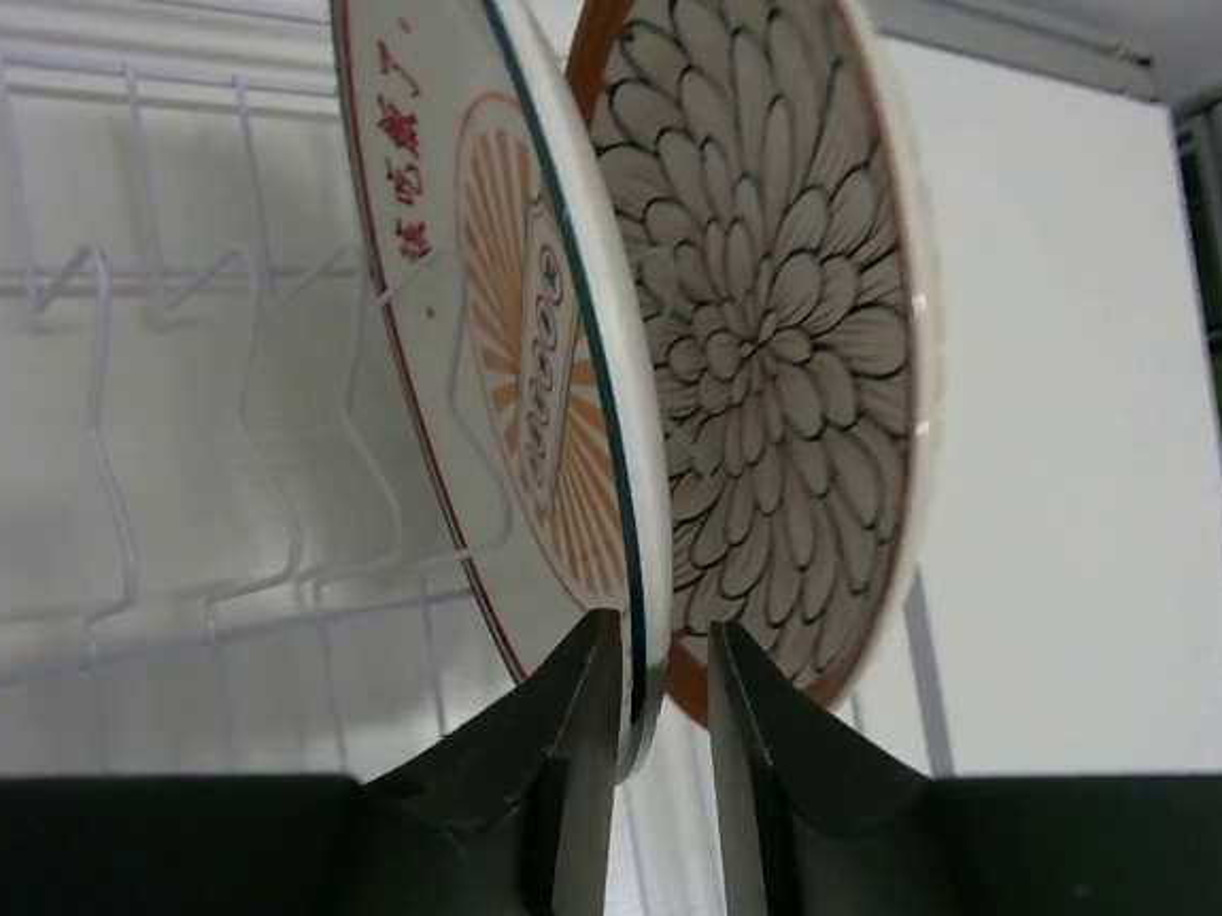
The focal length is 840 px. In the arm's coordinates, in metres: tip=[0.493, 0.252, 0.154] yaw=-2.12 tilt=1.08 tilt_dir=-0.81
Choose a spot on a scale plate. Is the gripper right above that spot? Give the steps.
Scale plate: pixel (785, 341)
Spot straight below the gripper: (454, 652)
Gap right in the image ≈ 0.024 m
Gap up in the image ≈ 0.058 m
Image right, in the arm's axes = (cos(yaw), sin(yaw)) = (cos(-2.12), sin(-2.12)) = (-0.522, -0.853)
Image up, in the arm's axes = (-sin(yaw), cos(yaw)) = (0.853, -0.522)
Move = gap right × image right + gap up × image up = 0.024 × (-0.522, -0.853) + 0.058 × (0.853, -0.522) = (0.037, -0.051) m
New position = tip + move = (0.493, 0.252) + (0.037, -0.051) = (0.530, 0.201) m
Length of the move = √(0.037² + (-0.051)²) = 0.063 m
Lined up (within 0.02 m)? 0.063 ≥ 0.02, so no
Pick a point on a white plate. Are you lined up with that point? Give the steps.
White plate: pixel (508, 362)
Spot straight below the gripper: (454, 652)
Gap right in the image ≈ -0.015 m (measured in the arm's xy plane; from this camera angle, the point appears right of the landing spot)
Gap up in the image ≈ 0.067 m
Image right, in the arm's axes = (cos(yaw), sin(yaw)) = (cos(-2.12), sin(-2.12)) = (-0.522, -0.853)
Image up, in the arm's axes = (-sin(yaw), cos(yaw)) = (0.853, -0.522)
Move = gap right × image right + gap up × image up = -0.015 × (-0.522, -0.853) + 0.067 × (0.853, -0.522) = (0.065, -0.022) m
New position = tip + move = (0.493, 0.252) + (0.065, -0.022) = (0.558, 0.230) m
Length of the move = √(0.065² + (-0.022)²) = 0.069 m
Lined up (within 0.02 m)? 0.069 ≥ 0.02, so no
